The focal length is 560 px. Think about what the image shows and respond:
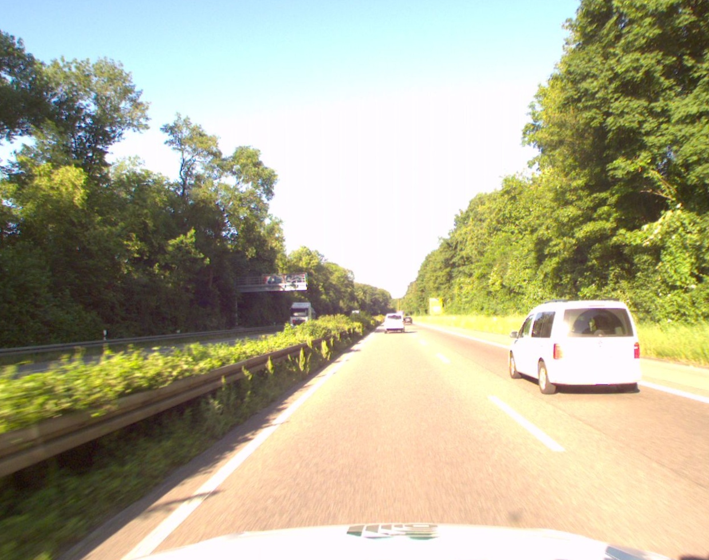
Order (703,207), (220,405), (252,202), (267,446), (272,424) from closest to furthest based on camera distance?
(267,446) < (220,405) < (272,424) < (703,207) < (252,202)

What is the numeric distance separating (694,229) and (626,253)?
631cm

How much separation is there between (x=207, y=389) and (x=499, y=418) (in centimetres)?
430

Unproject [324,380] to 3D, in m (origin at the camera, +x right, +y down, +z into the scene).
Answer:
(-0.67, 2.40, 13.20)

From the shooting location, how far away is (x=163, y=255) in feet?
169

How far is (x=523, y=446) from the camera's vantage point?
616 centimetres

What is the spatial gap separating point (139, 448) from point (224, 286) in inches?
2410

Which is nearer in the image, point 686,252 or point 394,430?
point 394,430

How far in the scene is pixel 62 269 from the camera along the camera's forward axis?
121 feet

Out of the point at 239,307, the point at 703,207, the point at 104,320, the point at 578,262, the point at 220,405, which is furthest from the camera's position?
the point at 239,307

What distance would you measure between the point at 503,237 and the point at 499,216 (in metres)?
6.71

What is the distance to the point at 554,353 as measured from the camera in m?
9.70

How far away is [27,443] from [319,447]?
3087mm

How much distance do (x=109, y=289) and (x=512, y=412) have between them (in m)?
38.3

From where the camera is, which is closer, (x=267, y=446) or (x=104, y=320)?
(x=267, y=446)

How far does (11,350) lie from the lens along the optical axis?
81.8 ft

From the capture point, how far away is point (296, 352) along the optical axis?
52.0ft

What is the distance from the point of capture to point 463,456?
5.80 meters

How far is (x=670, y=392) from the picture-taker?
32.5 feet

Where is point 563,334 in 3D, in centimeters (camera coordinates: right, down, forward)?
(368, 95, 950)

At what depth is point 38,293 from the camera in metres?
29.8

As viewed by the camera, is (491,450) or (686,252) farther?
(686,252)

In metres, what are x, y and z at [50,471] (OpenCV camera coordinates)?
(-2.55, 1.60, 4.75)
